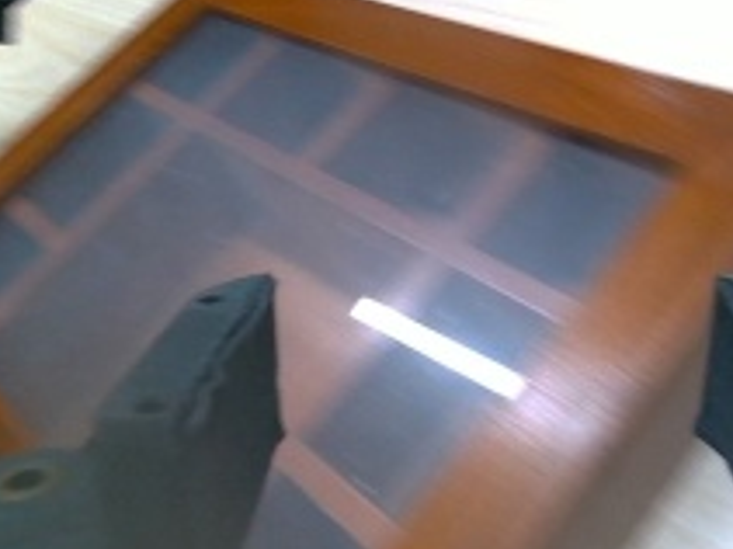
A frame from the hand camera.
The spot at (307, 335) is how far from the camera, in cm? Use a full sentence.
Measured from the camera, the spot at (307, 335) is 20.6 cm away.
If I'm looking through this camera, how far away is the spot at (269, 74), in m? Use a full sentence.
The camera is separated from the spot at (269, 74) by 0.280 m.
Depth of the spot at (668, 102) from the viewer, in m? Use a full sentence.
The spot at (668, 102) is at a depth of 0.192 m.
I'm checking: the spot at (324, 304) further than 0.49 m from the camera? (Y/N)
N
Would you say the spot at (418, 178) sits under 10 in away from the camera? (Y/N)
Y
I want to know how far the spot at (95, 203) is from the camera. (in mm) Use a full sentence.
From the viewpoint of this photo, the spot at (95, 203) is 282 mm away.
